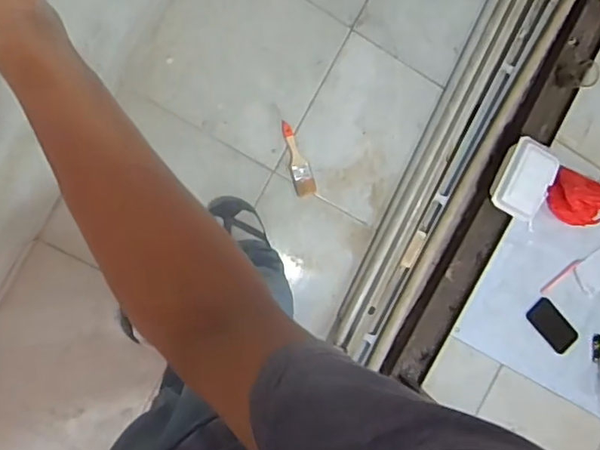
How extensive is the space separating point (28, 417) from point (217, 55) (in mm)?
950

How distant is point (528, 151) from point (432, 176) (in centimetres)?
23.1

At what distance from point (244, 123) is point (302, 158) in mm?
164

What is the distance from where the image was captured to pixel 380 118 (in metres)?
1.42

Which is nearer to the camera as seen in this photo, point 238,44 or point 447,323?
point 238,44

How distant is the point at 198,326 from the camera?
1.179ft

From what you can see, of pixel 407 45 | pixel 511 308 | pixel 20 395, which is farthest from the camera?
pixel 511 308

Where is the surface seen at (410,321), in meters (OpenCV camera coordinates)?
(0.280, 0.245, 1.447)

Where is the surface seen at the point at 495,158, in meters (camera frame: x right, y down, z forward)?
(0.503, -0.171, 1.468)

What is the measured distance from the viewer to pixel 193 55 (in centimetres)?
131.5

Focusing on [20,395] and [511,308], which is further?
[511,308]

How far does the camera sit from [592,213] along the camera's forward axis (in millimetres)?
1466

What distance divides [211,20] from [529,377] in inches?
49.19

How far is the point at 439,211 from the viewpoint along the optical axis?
1.45 metres

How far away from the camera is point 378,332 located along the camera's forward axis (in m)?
1.43

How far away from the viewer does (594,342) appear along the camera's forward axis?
1.59 meters

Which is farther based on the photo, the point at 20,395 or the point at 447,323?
the point at 447,323

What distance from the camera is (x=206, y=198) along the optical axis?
4.415 ft

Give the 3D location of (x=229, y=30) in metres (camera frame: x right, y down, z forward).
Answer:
(-0.167, -0.461, 1.324)

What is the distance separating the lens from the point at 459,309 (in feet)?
4.83

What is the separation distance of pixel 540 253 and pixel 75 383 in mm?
1234

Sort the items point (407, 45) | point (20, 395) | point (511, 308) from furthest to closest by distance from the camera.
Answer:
point (511, 308) > point (407, 45) > point (20, 395)

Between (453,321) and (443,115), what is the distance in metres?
0.53
